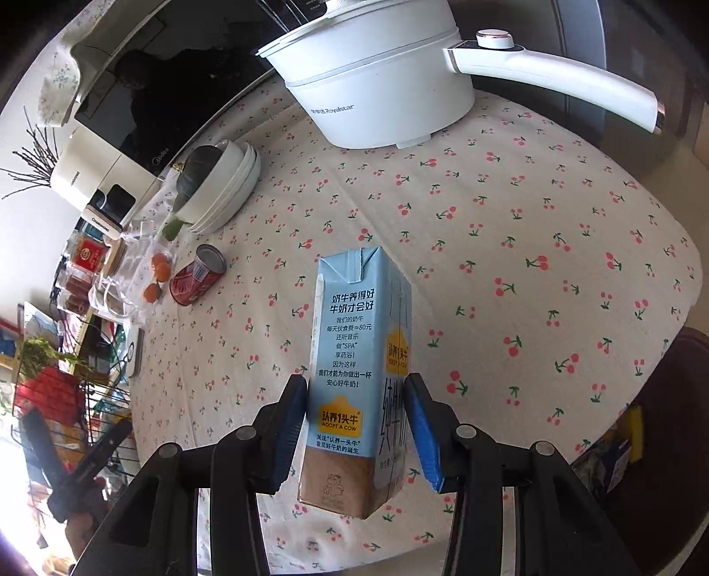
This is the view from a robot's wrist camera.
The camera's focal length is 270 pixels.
For this photo, is the point at [355, 500] or the point at [313, 101] closer to the camera? Format: JSON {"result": "point at [355, 500]"}
depth of the point at [499, 231]
[cm] Format: JSON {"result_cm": 18.5}
Which would the camera see as farther away: the point at [356, 103] or the point at [465, 410]? Format: JSON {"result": "point at [356, 103]"}
What distance is there between the point at [313, 101] and the point at [465, 410], in cm? Format: JSON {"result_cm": 32.0}
Can you tell if the point at [221, 196] is more than 70 centimeters away from the camera? Format: JSON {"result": false}
What's the distance from my viewpoint to the point at [238, 248], in cm? Format: JSON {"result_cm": 33.4}
